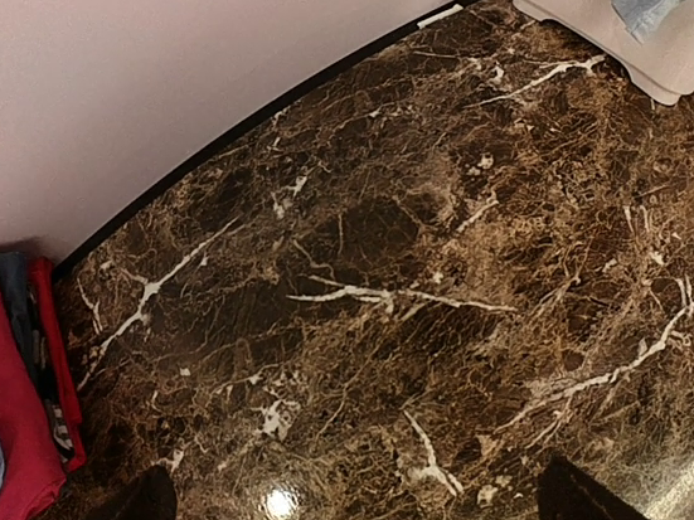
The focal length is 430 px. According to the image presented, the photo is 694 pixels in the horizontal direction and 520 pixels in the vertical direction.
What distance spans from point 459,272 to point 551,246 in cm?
7.6

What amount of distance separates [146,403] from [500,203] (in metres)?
0.332

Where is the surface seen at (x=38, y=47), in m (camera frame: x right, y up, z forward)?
(-0.234, 0.161, 0.242)

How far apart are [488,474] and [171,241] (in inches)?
12.68

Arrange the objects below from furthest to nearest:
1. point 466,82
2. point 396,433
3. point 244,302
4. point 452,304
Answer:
point 466,82, point 244,302, point 452,304, point 396,433

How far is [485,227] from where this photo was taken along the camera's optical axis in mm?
321

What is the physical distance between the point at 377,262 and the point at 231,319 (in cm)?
12.3

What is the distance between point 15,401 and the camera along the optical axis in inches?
10.09

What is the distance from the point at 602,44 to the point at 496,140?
16.3cm

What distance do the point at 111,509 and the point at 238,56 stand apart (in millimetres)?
383

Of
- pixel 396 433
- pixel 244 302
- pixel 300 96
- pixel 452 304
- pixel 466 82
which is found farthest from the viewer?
pixel 300 96

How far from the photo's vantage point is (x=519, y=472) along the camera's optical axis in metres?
0.253

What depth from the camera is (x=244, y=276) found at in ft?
1.129

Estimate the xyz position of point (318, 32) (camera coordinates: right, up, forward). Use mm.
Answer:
(-29, 225, 387)

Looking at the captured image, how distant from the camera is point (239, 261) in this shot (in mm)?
350

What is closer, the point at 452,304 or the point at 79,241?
the point at 452,304

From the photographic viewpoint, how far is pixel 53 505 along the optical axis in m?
0.300

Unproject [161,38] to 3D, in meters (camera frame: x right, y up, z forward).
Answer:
(-0.153, 0.184, 0.304)

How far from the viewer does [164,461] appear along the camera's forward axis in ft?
0.985

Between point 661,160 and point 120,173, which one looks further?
point 120,173

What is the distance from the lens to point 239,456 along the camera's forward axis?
0.960ft

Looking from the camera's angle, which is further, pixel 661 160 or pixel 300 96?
pixel 300 96

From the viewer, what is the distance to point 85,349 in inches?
13.77
